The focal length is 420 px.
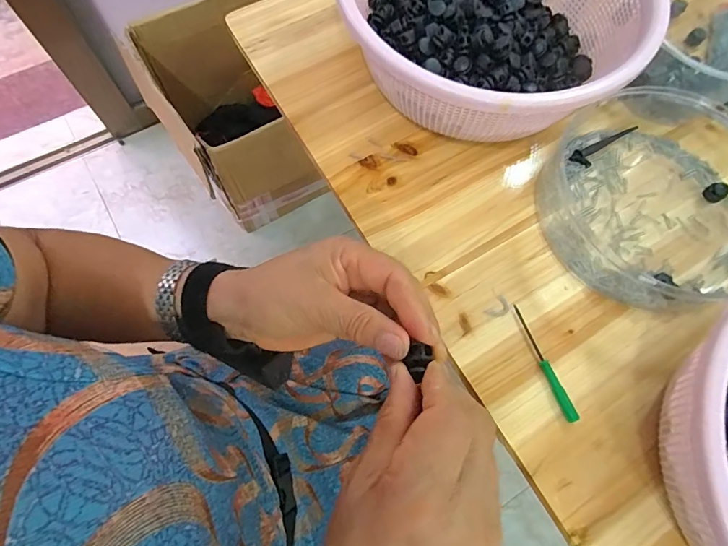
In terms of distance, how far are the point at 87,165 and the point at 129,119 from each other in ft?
0.628

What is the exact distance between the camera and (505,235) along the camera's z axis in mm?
389

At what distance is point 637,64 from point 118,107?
4.650 ft

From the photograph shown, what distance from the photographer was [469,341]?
352 millimetres

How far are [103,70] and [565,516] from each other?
1534mm

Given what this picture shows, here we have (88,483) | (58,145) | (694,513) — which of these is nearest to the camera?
(88,483)

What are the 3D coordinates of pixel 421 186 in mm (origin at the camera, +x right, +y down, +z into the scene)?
(55, -83, 404)

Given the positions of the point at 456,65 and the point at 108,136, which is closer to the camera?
the point at 456,65

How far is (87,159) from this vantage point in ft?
4.283

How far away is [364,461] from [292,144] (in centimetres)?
84.7

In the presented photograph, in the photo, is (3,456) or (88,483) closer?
(3,456)

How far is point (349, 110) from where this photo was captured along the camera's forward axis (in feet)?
1.426

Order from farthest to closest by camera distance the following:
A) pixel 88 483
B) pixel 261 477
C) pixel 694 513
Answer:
pixel 261 477
pixel 694 513
pixel 88 483

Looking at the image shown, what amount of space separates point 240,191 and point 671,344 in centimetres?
89.3

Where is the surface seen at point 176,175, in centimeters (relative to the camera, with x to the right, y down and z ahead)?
(-57.0, -29.6, 128.5)

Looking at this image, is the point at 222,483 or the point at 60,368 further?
the point at 222,483

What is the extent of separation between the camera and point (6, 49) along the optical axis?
1.495m

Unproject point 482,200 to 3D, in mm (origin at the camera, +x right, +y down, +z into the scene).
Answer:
(113, -69, 402)

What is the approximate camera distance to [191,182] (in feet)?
4.176

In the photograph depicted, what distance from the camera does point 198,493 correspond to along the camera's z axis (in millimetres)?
238

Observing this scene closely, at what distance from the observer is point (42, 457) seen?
0.172 metres

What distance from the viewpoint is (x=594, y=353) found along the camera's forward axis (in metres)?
0.351

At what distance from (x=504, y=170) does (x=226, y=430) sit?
34.9 centimetres
